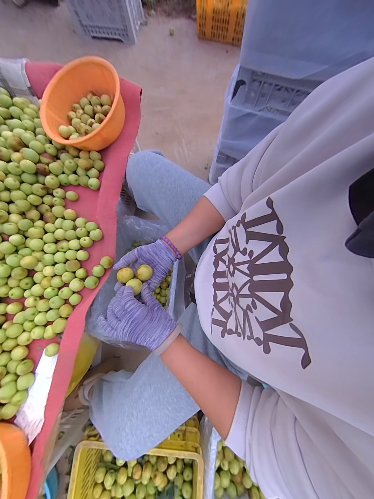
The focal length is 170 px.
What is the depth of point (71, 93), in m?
0.468
